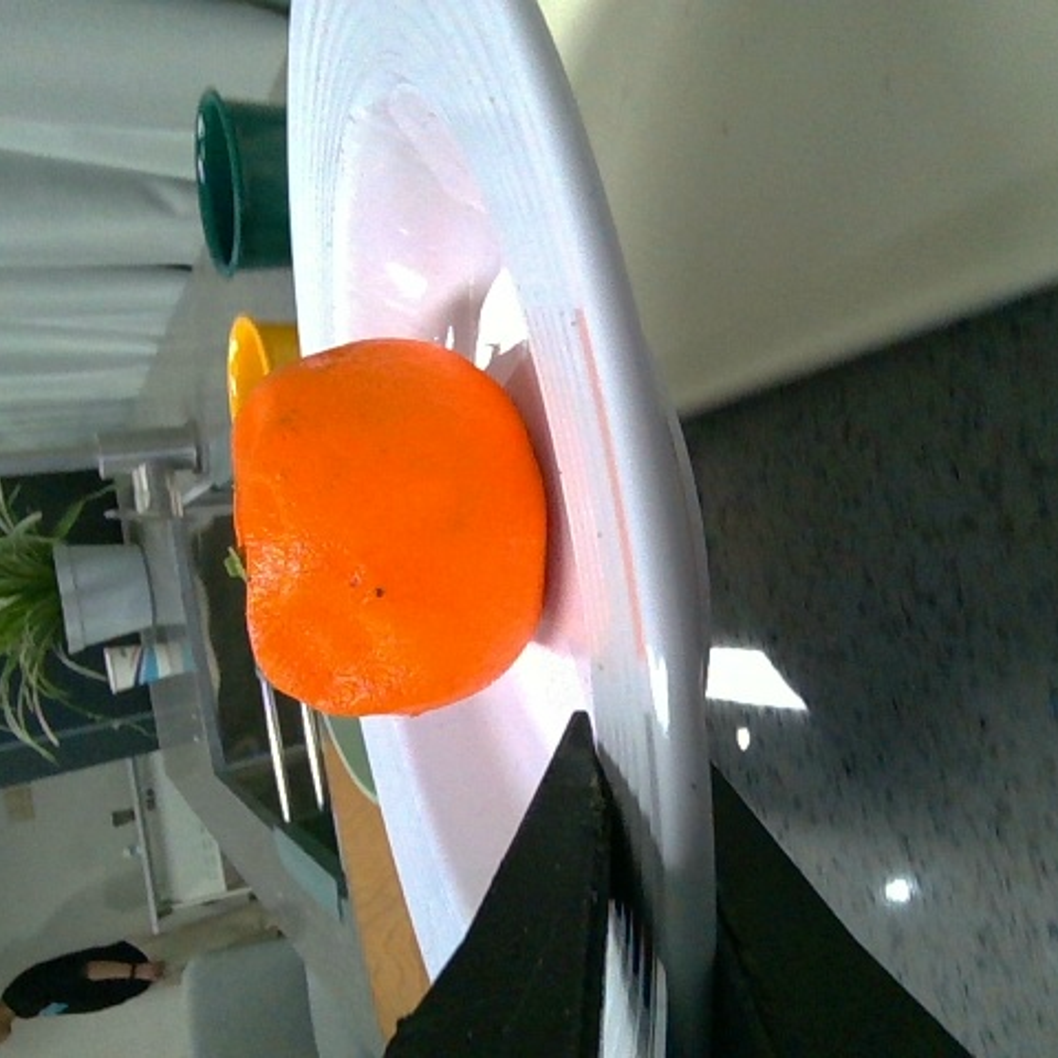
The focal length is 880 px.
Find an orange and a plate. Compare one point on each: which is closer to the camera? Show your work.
Orange: pixel (386, 497), depth ≈ 13.2 cm
Plate: pixel (450, 219), depth ≈ 17.3 cm
Comparison: 13.2 < 17.3
Closer to the camera: orange
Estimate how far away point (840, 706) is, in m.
0.206
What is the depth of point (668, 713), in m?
0.067
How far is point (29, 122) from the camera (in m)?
0.516
